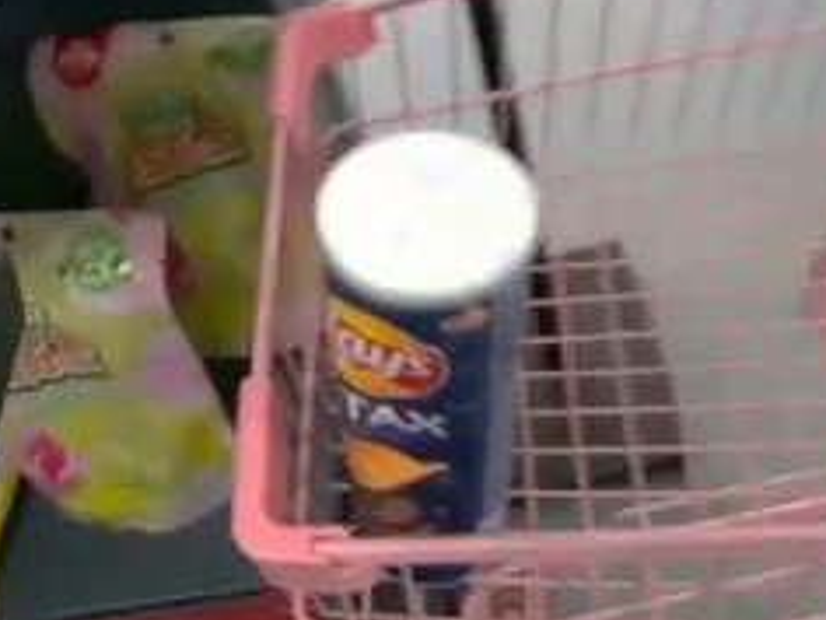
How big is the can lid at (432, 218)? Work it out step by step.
Actual span ≈ 6.8 cm
Edge pixels: (316, 218), (537, 218)
Span in the image = 537 − 316 = 221 px
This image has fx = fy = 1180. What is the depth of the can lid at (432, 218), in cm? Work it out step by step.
Depth = focal length × actual span ÷ span in the image = 1180 × 6.8 ÷ 221 = 36.3 cm
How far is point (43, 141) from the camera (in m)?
0.74
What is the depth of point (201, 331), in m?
0.72
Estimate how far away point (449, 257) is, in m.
0.35
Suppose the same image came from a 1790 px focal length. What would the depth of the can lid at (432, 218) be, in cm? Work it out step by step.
Depth = focal length × actual span ÷ span in the image = 1790 × 6.8 ÷ 221 = 55.1 cm
